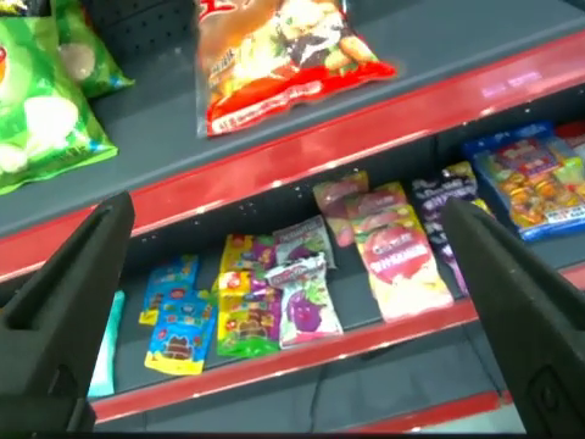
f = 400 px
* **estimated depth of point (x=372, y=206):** 0.76 metres.
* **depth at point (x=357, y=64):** 0.35 metres.
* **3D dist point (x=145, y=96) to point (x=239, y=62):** 0.17 metres.
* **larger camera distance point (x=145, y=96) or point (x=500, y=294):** Point (x=145, y=96).
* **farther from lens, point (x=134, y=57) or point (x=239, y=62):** Point (x=134, y=57).
